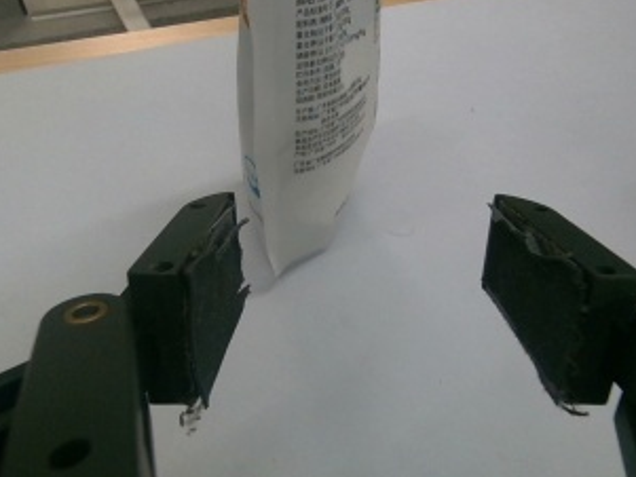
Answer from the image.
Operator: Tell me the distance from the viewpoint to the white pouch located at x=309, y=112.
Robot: Somewhere near 0.15 meters.
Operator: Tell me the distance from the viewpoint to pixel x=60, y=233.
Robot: Somewhere near 0.21 meters.
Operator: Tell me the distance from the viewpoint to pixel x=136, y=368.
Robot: Somewhere near 0.06 meters.
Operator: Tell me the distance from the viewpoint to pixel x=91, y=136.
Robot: Somewhere near 0.25 meters.
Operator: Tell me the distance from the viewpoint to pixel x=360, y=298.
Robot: Somewhere near 0.21 meters.
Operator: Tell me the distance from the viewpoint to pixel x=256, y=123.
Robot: Somewhere near 0.15 meters.
